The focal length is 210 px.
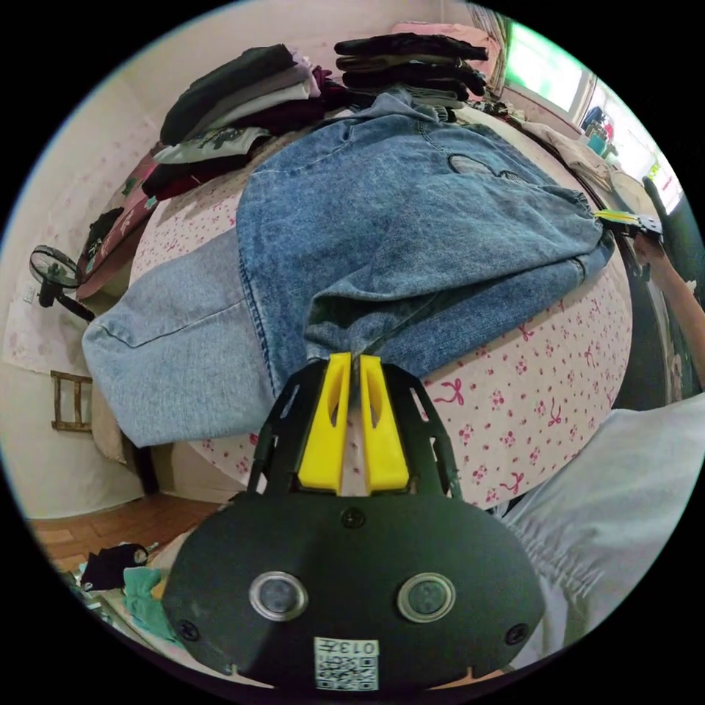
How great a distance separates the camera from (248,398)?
0.163 metres

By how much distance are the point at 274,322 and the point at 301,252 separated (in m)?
0.079

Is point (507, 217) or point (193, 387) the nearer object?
point (193, 387)

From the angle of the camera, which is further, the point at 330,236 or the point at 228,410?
the point at 330,236

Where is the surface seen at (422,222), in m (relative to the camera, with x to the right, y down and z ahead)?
(0.065, -0.130, 0.166)

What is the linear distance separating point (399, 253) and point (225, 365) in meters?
0.187

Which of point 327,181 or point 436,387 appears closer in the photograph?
point 436,387

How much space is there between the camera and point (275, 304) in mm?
192

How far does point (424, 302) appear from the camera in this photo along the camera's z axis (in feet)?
0.590

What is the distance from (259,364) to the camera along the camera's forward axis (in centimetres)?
18.1

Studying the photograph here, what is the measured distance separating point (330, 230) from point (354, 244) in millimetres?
33

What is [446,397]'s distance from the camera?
176mm

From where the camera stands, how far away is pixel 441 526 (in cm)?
4.2

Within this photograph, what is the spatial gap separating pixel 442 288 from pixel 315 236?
0.144 meters

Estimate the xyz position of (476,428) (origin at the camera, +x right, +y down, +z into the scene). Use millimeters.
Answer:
(115, 66, 167)

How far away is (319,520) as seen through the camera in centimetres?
4.4

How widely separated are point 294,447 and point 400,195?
292 millimetres

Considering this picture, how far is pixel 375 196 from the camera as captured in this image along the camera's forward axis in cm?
21.0

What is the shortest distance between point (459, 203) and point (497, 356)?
17.2 centimetres

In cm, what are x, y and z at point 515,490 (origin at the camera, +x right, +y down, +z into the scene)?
(17.1, 14.1, 15.0)

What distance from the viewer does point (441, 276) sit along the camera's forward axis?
0.164 metres
